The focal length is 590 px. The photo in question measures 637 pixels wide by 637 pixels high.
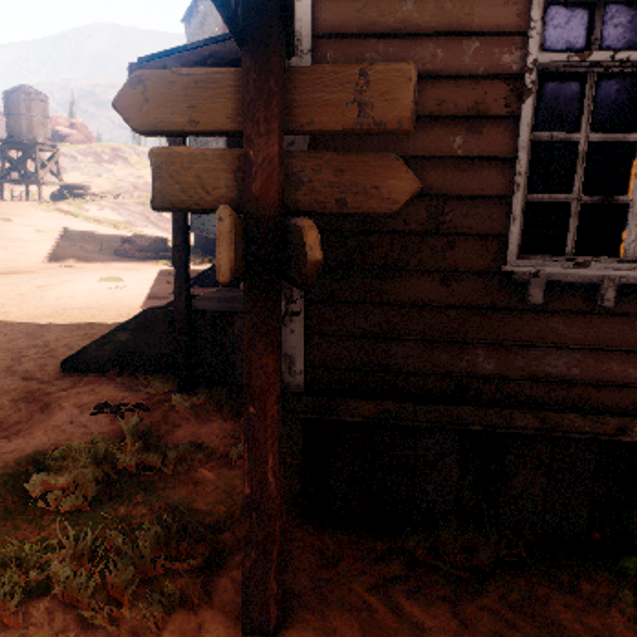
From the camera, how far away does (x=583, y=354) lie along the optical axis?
3.50 meters

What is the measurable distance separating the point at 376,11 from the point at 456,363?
206 centimetres

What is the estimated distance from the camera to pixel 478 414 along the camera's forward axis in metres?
3.54

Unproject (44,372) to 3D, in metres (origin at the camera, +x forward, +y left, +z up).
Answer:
(7.68, 3.61, -0.73)

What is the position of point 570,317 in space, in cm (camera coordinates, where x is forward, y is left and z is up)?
(348, -149, 0)

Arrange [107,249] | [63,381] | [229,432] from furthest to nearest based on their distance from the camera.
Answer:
[107,249] > [63,381] > [229,432]

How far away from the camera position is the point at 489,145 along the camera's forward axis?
11.1 ft

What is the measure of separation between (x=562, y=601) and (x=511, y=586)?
0.91 ft

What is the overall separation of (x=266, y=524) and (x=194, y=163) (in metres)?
1.69

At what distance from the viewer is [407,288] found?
357 centimetres

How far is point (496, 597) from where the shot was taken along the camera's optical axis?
323 centimetres

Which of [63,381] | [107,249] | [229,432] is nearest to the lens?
[229,432]

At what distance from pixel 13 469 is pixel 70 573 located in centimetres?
212

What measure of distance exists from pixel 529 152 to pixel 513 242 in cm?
51

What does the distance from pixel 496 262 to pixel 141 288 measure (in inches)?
532

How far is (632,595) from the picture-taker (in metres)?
3.09

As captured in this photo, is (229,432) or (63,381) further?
(63,381)

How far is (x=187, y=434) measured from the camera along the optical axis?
572cm

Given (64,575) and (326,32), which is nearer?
(64,575)

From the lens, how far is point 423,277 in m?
3.56

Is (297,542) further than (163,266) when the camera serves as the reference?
No

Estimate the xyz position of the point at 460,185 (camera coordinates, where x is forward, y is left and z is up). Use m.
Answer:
(3.43, -0.82, 0.75)

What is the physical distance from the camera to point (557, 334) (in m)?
3.49
